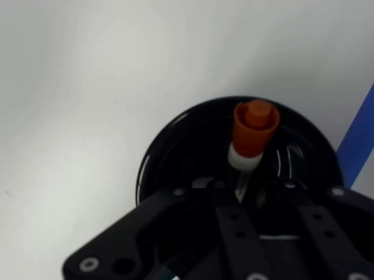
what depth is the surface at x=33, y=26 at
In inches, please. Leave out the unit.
9.0
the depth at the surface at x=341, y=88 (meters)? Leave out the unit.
0.219
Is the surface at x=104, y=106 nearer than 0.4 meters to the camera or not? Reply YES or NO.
YES
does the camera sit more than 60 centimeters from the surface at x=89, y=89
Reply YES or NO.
NO
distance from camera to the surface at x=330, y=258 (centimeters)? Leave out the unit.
7.6
